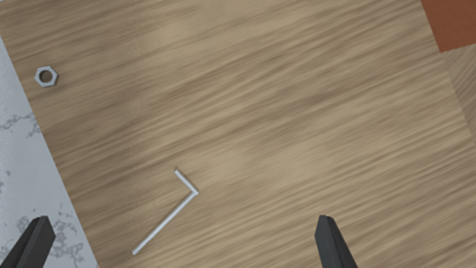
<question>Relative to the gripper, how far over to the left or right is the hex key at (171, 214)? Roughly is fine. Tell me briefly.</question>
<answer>Around 1 in left.</answer>
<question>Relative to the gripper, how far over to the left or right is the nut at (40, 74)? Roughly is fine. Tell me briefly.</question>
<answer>Around 4 in left.</answer>
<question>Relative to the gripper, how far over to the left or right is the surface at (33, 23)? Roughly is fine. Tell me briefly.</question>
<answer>Around 5 in left.</answer>
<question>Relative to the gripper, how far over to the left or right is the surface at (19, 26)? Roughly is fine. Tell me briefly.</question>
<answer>Around 5 in left.</answer>
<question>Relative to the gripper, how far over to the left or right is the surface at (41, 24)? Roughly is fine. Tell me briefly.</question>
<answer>Around 4 in left.</answer>
